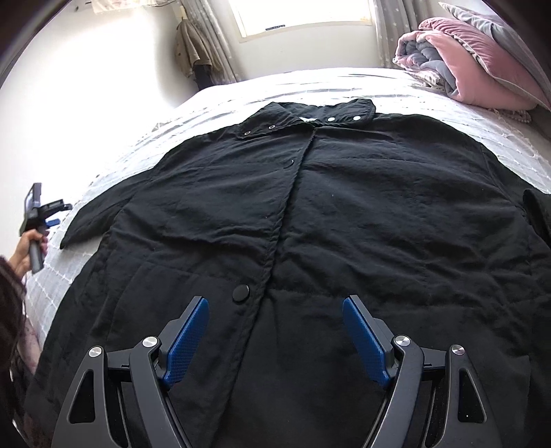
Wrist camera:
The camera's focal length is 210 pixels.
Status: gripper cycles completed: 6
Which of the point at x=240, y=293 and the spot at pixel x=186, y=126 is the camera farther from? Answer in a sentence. The spot at pixel x=186, y=126 is farther.
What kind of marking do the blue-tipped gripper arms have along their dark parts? Small round screw holes
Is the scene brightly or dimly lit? Brightly lit
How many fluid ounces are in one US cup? 8 fluid ounces
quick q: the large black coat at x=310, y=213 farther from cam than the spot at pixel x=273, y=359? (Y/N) Y.
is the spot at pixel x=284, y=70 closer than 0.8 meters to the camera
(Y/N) N.
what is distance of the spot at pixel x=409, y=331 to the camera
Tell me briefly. About 0.103 meters.
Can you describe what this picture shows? A black garment is spread out on a bed with patterned bedding, with blue-tipped gripper fingers at the bottom edge and another gripper at the left.
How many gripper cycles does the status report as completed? 6 cycles
